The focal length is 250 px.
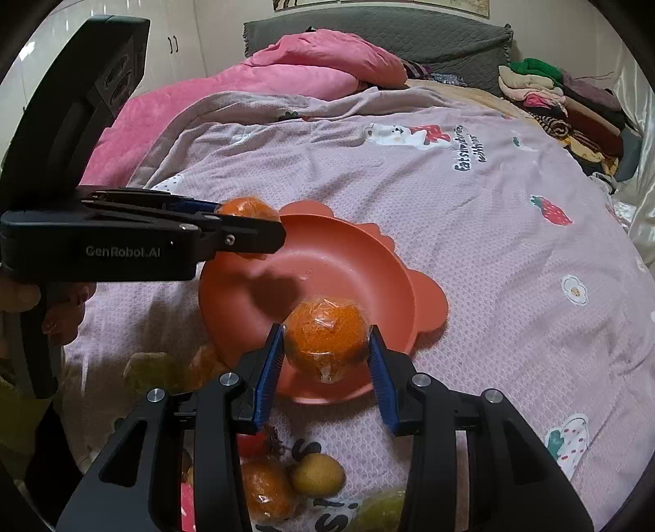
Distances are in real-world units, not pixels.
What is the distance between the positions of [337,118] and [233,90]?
0.214 m

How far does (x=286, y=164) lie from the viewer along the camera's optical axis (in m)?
0.281

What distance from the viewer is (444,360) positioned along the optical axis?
13.2 centimetres

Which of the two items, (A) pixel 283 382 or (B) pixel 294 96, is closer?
(A) pixel 283 382

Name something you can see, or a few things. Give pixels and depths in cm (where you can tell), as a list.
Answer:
- greenish fruit [381, 512]
- coral bowl [254, 311]: 16.6 cm
- small yellow-green fruit [317, 475]: 9.2 cm
- pink duvet [262, 82]: 40.7 cm

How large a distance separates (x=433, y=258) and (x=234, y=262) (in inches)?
6.14

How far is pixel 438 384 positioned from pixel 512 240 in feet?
0.633

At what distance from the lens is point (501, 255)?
17.8 cm

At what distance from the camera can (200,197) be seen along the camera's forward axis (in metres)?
0.268

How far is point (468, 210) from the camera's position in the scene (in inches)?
8.72

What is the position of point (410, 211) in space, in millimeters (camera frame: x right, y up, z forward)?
(82, 56, 226)

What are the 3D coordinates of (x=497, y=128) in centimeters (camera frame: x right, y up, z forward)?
(43.0, 35.1, 43.8)

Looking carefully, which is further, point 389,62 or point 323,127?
point 389,62

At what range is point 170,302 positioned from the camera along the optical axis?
0.180 meters

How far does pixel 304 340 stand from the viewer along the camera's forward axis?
98 millimetres

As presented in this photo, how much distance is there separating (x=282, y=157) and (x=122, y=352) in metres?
0.271

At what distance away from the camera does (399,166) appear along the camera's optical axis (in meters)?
0.275

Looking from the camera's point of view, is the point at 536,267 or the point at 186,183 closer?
the point at 536,267
